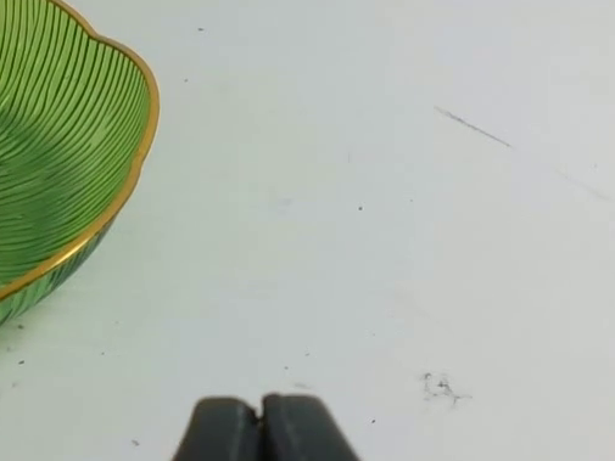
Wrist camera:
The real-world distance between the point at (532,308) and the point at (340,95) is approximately 0.132 meters.
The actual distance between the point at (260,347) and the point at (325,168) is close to 0.095 meters.
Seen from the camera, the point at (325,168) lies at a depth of 0.397 meters.
